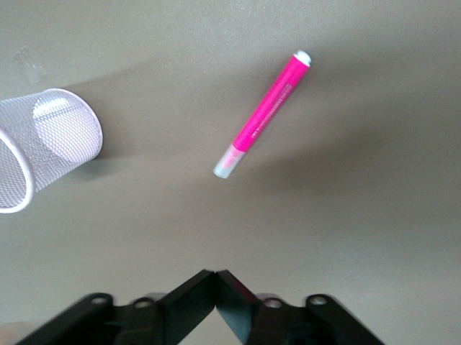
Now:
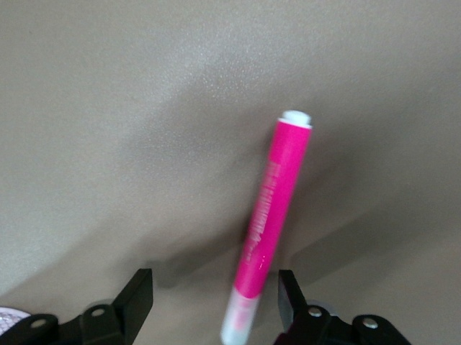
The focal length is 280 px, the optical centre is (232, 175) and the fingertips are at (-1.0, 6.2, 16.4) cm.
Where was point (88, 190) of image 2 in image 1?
[143, 36]
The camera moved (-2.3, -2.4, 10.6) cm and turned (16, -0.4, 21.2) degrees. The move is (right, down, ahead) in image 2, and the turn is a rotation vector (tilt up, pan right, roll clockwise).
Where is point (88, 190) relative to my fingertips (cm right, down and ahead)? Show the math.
In image 1: (143, 36)
Lens distortion: small
Corrected for the turn = (143, 36) rotated by (-16, 0.4, -21.2) degrees = (124, 159)
Shift in x = 124 - 88 = 36 px
Pixels from centre = 124 - 232 = -108 px
Depth = (focal length * move right - pixels from centre * move ahead) / shift = (280 * (-2.3) - (-108) * 10.6) / 36 = (-644 - (-1144.8)) / 36 = 500.8 / 36 = 13.9 cm
Right of the camera = (x - centre x) * depth / focal length = (88 - 232) * 13.9 / 280 = -7.1 cm
Down from the camera = (y - centre y) * depth / focal length = (190 - 175) * 13.9 / 280 = 0.7 cm
Offset = (right, down, depth) - fingertips = (-7.1, 0.7, 13.9) - (-1.0, 6.2, 16.4) = (-6.1, -5.5, -2.5) cm
Is that point where the fingertips would close? no
